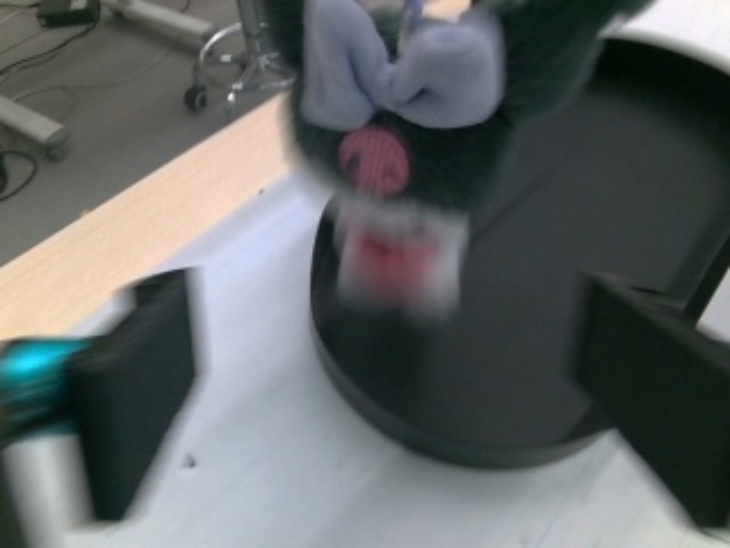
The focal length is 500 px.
Tell me the distance from the viewpoint to the toy at (391, 124). In cm, please. Answer: 14.8 centimeters
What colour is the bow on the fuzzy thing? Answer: The bow is a pale lavender-blue.
how far away is pixel (696, 473) from the camera in this shot
In cm, please. Answer: 6.8 centimeters
Seen from the camera, which is farther off, pixel (525, 204) or pixel (423, 473)? Answer: pixel (525, 204)
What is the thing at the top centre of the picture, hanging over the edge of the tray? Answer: A dark plush toy
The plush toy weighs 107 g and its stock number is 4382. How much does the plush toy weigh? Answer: The plush toy weighs 107 g.
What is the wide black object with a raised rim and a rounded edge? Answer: A black tray
When you look at this picture and think about how far things are from the camera, which would you say is nearer, pixel (544, 482) or pixel (117, 482)? Answer: pixel (117, 482)
